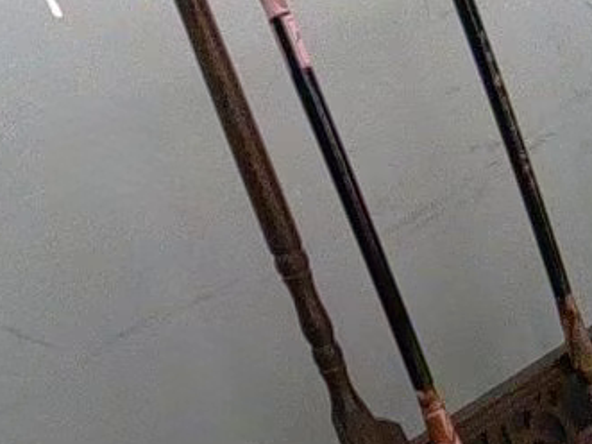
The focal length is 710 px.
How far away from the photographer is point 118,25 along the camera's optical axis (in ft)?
1.267

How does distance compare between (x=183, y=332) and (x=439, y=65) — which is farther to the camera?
(x=439, y=65)

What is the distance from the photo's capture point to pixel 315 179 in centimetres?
42.9

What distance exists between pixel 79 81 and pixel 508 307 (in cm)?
31.2

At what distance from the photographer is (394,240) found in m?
0.452

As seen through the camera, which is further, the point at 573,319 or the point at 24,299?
the point at 24,299

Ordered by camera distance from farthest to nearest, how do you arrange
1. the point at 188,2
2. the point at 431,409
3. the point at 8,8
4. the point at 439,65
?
the point at 439,65
the point at 8,8
the point at 431,409
the point at 188,2

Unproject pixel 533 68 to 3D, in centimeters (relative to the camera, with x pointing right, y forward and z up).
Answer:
(15.7, 48.2, 10.1)

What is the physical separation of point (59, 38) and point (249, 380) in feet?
0.721

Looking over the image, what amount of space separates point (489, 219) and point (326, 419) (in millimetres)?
171

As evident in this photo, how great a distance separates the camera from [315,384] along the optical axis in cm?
43.8

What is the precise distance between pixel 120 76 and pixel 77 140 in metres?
0.042

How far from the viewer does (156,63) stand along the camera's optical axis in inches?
15.52

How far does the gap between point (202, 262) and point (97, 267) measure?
0.060 metres

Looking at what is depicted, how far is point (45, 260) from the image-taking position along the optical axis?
1.241ft

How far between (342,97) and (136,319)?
0.589 feet

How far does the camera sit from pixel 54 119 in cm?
37.7

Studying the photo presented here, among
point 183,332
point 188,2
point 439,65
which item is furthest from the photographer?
point 439,65

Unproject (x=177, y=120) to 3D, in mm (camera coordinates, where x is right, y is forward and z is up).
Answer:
(-66, 400, 56)

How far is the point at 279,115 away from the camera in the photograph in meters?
0.421

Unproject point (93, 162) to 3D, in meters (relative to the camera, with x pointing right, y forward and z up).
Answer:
(-0.110, 0.385, 0.032)

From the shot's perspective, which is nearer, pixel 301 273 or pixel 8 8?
pixel 301 273

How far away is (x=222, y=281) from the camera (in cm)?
41.4
